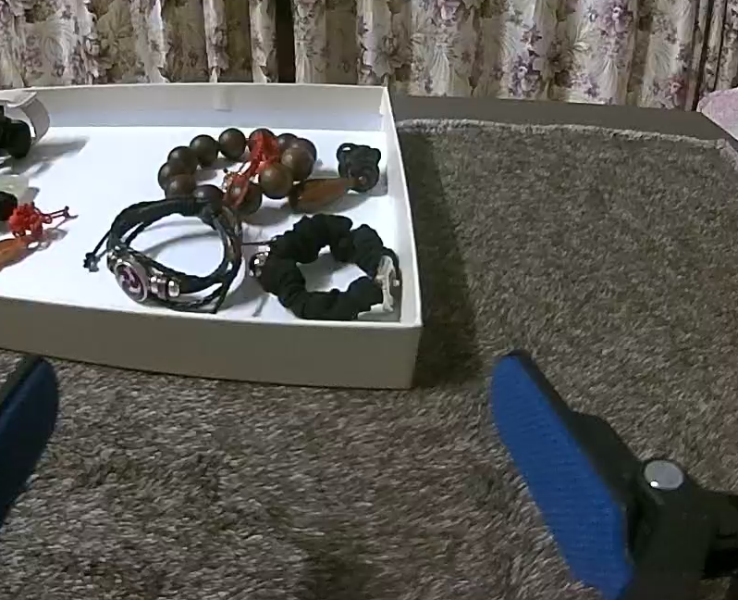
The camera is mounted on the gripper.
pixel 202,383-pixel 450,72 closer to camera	pixel 202,383
